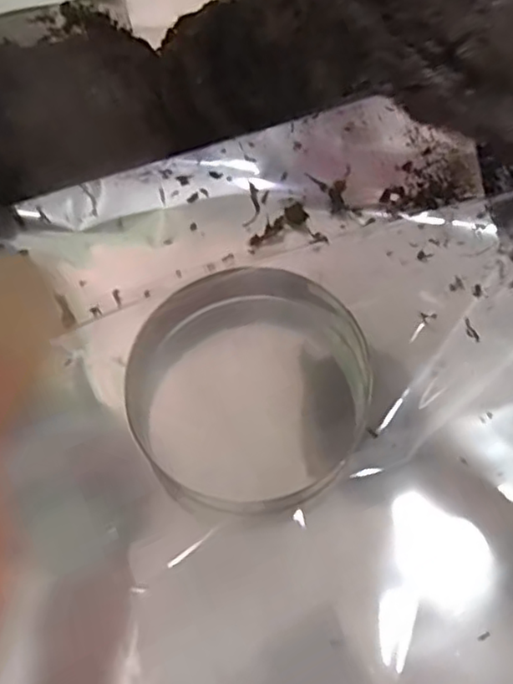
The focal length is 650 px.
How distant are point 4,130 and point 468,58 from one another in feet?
1.609

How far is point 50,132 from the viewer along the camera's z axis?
586 millimetres

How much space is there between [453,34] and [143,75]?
1.585 ft

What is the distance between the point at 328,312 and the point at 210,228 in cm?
13.9

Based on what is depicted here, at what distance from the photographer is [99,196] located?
1.863ft

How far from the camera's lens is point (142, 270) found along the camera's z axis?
0.553 metres

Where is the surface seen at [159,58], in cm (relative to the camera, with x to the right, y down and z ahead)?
(-9.8, -28.5, 63.0)

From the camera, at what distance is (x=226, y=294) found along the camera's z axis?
19.25 inches

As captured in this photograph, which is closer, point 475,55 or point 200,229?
point 475,55

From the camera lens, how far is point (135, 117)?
0.595m

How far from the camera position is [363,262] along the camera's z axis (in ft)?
1.877

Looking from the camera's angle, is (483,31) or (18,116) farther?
(18,116)

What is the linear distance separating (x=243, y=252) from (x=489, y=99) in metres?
0.358

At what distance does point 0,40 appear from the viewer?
66.5cm

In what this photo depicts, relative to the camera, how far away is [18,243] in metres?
0.556

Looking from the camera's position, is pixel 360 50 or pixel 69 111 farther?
pixel 69 111

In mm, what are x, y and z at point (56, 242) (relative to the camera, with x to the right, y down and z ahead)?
(-171, -86, 555)

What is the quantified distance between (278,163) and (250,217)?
5.4 centimetres

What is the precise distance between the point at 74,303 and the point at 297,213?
0.203 metres

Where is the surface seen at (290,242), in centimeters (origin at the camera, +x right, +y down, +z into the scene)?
(3.0, -8.7, 56.3)

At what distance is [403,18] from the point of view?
0.677 ft
